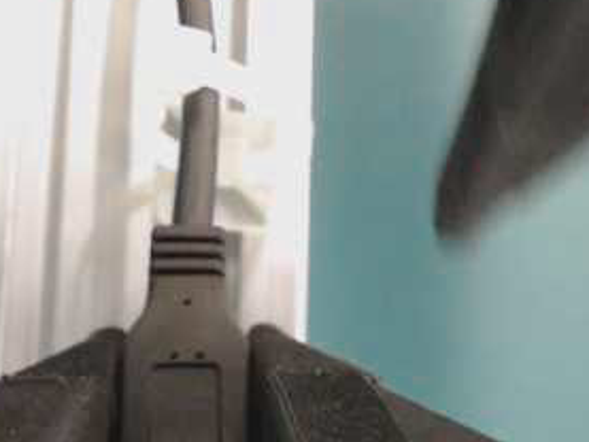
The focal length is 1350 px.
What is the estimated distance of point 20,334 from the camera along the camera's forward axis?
0.218 meters

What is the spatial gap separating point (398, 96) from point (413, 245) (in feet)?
0.096

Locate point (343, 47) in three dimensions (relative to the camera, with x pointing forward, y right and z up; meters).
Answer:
(0.261, 0.009, 0.033)

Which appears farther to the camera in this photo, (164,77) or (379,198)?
(379,198)

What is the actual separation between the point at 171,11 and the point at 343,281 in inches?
2.26

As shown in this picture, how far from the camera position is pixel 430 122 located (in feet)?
0.847

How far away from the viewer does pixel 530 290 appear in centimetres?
25.0

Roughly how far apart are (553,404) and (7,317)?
9.8cm

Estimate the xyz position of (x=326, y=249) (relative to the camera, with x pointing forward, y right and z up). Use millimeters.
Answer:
(249, 6, -5)

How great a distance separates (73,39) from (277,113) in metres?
0.038

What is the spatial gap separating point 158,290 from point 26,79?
0.274 ft

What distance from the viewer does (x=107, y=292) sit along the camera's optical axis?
0.220 meters

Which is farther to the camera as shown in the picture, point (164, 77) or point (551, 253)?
point (551, 253)

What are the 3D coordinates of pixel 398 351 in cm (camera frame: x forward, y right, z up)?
(24.5, 1.9, -2.4)

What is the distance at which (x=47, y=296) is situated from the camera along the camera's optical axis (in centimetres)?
22.1

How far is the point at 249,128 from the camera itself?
0.737ft

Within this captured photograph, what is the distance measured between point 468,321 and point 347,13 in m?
0.064

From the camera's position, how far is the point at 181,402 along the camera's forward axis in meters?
0.155

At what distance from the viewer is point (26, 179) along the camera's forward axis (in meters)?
0.227

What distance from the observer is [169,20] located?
23.5cm
